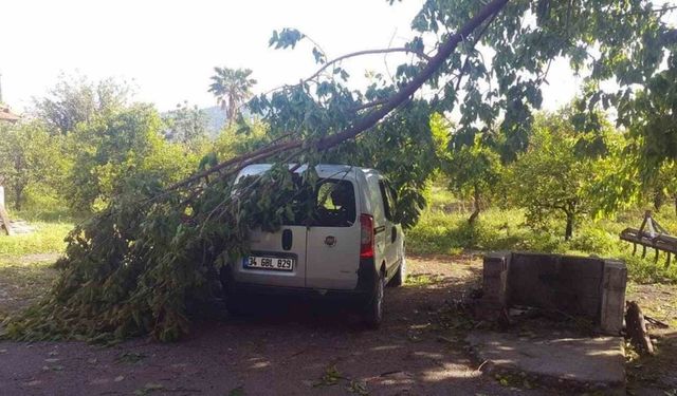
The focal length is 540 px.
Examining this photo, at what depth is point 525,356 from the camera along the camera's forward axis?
16.8ft

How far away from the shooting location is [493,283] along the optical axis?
21.0ft

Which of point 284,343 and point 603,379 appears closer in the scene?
point 603,379

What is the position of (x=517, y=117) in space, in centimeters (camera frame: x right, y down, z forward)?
(220, -99, 658)

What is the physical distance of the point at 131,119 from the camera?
73.4 feet

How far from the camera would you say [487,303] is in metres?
6.43

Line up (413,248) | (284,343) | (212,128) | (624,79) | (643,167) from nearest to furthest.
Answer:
(284,343), (624,79), (643,167), (413,248), (212,128)

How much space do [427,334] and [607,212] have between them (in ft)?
18.5

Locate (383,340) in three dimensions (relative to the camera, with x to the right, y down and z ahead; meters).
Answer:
(0.49, 1.56, 5.84)

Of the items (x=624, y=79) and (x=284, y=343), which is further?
(x=624, y=79)

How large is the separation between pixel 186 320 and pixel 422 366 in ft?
8.19

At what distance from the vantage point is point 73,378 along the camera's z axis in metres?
4.48

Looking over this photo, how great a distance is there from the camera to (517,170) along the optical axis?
15.7 metres

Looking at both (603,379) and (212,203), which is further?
(212,203)

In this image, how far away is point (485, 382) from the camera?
4.57 metres

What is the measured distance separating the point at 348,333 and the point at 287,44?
3316mm

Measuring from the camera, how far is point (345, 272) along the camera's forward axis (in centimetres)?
571

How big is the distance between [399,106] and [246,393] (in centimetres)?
389

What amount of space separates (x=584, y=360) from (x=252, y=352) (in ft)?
10.4

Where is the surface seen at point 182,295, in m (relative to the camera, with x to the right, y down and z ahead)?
(-1.64, 1.02, 5.62)

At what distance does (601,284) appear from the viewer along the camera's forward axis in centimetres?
648

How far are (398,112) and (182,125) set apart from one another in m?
54.4

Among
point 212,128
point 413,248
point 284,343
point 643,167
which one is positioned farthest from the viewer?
point 212,128
